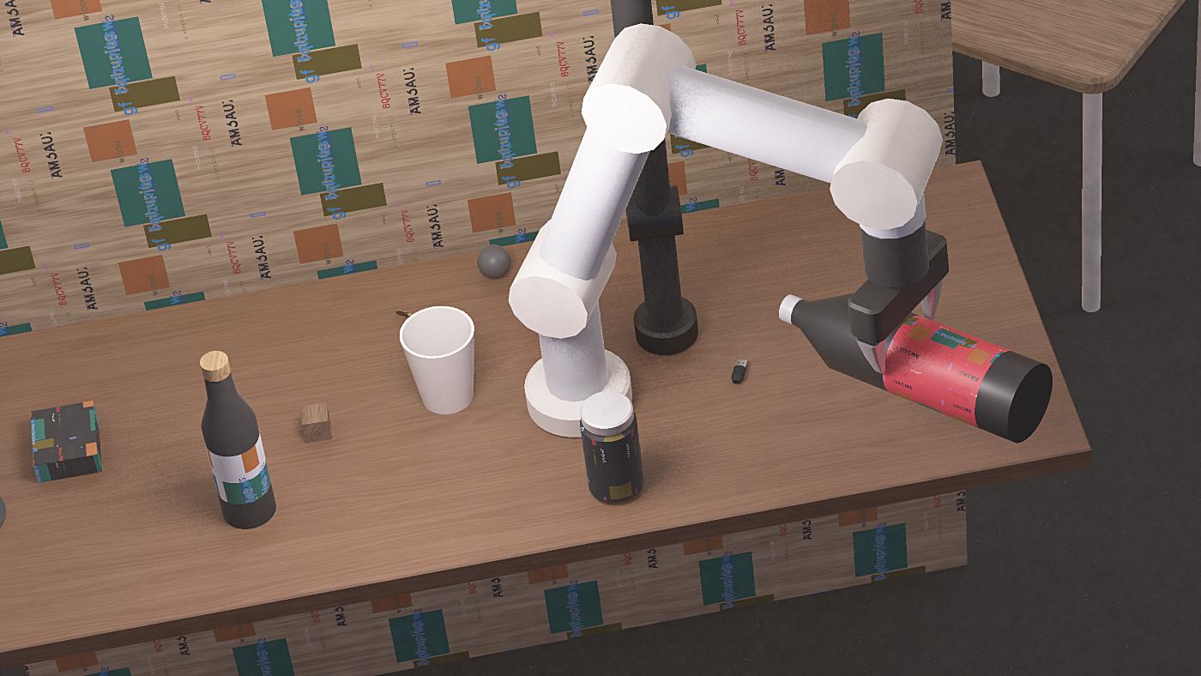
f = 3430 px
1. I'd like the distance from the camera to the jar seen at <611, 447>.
12 feet
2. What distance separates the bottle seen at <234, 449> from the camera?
12 feet
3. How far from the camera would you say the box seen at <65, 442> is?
13 feet
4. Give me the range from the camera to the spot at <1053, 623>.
16 feet
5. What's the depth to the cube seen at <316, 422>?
13 feet
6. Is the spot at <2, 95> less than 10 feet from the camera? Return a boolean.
False
